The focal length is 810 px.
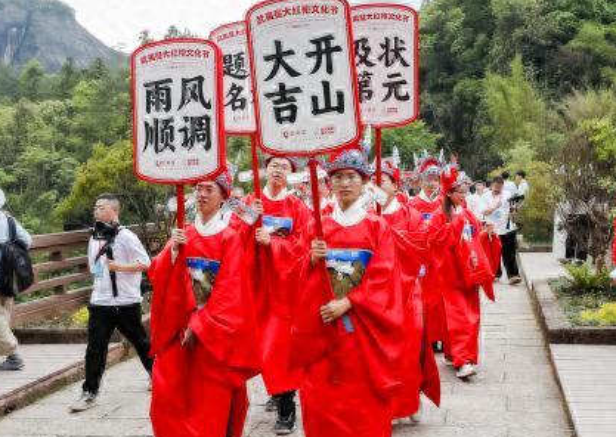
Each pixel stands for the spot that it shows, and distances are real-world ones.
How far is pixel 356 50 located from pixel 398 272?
8.03 feet

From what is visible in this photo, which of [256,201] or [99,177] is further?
[99,177]

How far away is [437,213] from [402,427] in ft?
8.31

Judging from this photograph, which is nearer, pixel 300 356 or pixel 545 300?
pixel 300 356

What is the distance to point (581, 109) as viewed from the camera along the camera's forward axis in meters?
27.2

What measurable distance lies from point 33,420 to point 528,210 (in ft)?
56.2

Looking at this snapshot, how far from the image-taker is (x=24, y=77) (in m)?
68.8

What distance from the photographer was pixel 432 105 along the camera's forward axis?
157 feet

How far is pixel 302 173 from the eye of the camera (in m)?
7.18

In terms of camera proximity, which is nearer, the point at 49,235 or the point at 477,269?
the point at 477,269

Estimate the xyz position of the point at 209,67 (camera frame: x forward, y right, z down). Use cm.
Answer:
(475, -58, -88)

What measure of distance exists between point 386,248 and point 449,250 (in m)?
3.13

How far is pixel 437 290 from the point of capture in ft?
23.3

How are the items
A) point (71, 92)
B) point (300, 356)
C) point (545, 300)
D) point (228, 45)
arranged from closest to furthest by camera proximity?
point (300, 356) < point (228, 45) < point (545, 300) < point (71, 92)

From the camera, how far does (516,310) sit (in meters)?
11.0

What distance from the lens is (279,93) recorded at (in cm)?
446

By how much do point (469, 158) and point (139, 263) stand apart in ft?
130

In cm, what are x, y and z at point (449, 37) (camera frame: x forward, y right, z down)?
(4984, 862, -1099)

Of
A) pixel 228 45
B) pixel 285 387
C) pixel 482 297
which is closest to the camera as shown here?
pixel 285 387

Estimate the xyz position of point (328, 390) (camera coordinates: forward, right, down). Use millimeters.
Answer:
(4156, 106, 886)

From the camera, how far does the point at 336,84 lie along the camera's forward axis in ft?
14.3

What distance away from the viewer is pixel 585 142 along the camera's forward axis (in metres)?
11.6

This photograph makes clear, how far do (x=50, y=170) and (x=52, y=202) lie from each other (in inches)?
149
